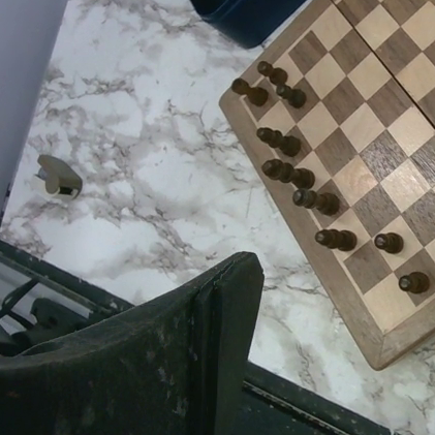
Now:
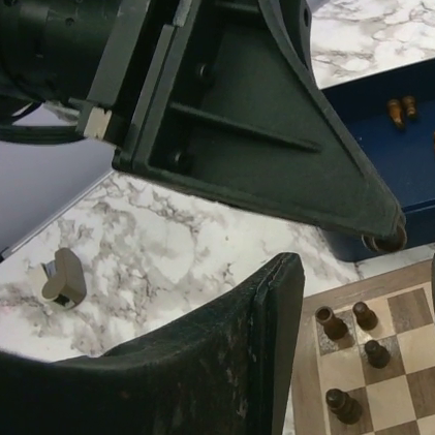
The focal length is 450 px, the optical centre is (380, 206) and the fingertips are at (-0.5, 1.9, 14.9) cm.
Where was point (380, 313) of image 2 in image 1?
[286, 66]
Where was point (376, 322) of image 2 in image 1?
[286, 76]
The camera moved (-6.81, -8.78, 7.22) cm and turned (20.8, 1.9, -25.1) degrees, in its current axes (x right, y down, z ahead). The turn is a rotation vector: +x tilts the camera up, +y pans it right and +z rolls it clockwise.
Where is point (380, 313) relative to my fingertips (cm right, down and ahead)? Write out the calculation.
Match in image 1: (286, 66)
Lens distortion: small
With the camera's turn undone = (286, 66) rotated by (-20.8, -1.9, 25.1) degrees = (307, 200)
Shift in y = 200 - 313 = -113 px
Pixels from centre = 200 - 206 = -6 px
Depth = (focal length × move down - pixels from centre × move ahead) / shift = (450 × (-8.78) - (-6) × 7.22) / (-113) = (-3951 - (-43.32)) / (-113) = -3907.68 / (-113) = 34.6 cm
Right of the camera = (x - centre x) × depth / focal length = (380 - 380) × 34.6 / 450 = 0.0 cm
Down from the camera = (y - centre y) × depth / focal length = (313 - 206) × 34.6 / 450 = 8.2 cm
From the fingertips = (right, down, depth) - fingertips = (0.0, 8.2, 34.6) - (-0.5, 1.9, 14.9) = (0.5, 6.3, 19.7) cm
Would closing now pinch that exact spot? no
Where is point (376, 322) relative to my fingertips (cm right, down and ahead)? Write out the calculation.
Match in image 1: (286, 76)
Lens distortion: small
With the camera's turn undone = (286, 76) rotated by (-20.8, -1.9, 25.1) degrees = (303, 208)
Shift in y = 208 - 322 = -114 px
Pixels from centre = 208 - 206 = 2 px
Depth = (focal length × move down - pixels from centre × move ahead) / shift = (450 × (-8.78) - 2 × 7.22) / (-114) = (-3951 - 14.44) / (-114) = -3965.44 / (-114) = 34.8 cm
Right of the camera = (x - centre x) × depth / focal length = (376 - 380) × 34.8 / 450 = -0.3 cm
Down from the camera = (y - centre y) × depth / focal length = (322 - 206) × 34.8 / 450 = 9.0 cm
From the fingertips = (right, down, depth) - fingertips = (-0.3, 9.0, 34.8) - (-0.5, 1.9, 14.9) = (0.2, 7.1, 19.9) cm
Would closing now pinch that exact spot? no
